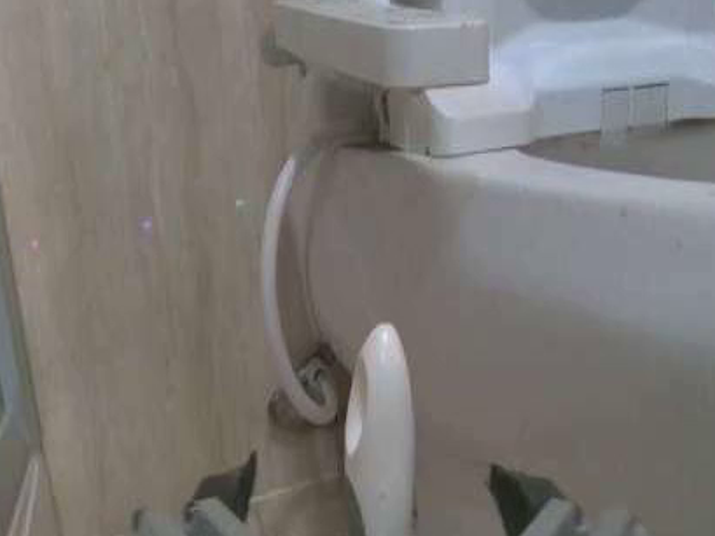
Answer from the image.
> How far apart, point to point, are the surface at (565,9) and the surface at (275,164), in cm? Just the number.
40.5
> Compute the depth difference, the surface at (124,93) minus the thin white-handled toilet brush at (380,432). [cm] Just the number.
50.9
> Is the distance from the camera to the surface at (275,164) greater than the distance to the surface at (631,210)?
yes
